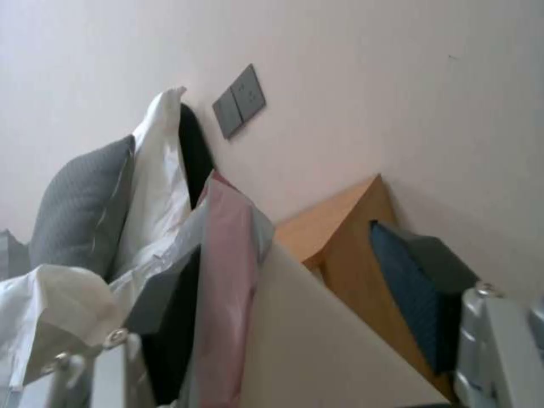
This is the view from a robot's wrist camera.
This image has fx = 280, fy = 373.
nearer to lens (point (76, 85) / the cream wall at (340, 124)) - The cream wall at (340, 124).
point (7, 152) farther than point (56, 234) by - 77.7 cm.
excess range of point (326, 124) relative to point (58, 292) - 24.1 cm.
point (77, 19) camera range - 110.3 cm.
